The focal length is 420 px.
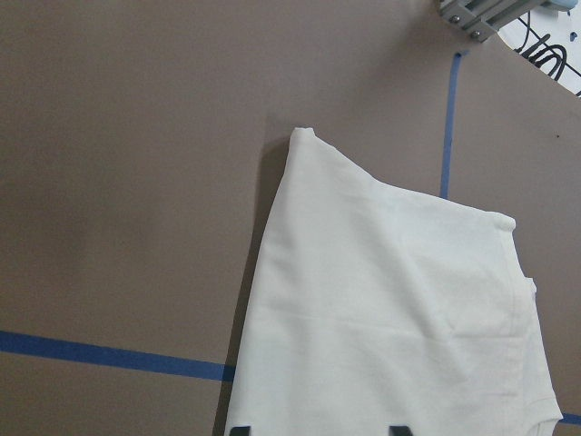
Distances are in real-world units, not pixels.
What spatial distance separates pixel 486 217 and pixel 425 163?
93 mm

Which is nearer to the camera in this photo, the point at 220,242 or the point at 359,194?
the point at 220,242

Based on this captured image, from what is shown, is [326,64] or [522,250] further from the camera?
[522,250]

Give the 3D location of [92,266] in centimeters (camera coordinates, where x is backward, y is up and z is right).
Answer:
(-24.3, -2.7, -11.4)

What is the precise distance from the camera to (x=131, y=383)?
243 millimetres

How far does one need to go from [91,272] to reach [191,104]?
127mm

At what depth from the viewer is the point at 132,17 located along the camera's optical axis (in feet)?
0.914

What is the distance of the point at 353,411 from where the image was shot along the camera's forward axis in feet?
1.022

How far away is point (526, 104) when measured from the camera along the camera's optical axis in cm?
49.4

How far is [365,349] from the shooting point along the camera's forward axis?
0.327 metres

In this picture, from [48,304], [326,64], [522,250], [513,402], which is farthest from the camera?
[522,250]

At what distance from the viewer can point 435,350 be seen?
36.2 centimetres

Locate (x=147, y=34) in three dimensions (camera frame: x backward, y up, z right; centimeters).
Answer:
(-28.2, 12.5, -9.6)

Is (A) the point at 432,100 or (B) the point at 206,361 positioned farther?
(A) the point at 432,100

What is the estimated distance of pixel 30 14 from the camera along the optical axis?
0.248 meters

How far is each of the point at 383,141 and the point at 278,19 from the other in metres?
0.133

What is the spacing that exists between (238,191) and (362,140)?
0.415ft

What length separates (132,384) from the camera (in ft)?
0.798

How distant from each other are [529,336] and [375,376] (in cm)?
20.5

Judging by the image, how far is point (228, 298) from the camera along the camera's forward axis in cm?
27.9

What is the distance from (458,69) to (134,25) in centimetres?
32.3

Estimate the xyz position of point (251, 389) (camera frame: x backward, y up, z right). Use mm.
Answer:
(-277, -111, -26)

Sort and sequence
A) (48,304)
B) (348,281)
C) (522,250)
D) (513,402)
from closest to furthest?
(48,304), (348,281), (513,402), (522,250)
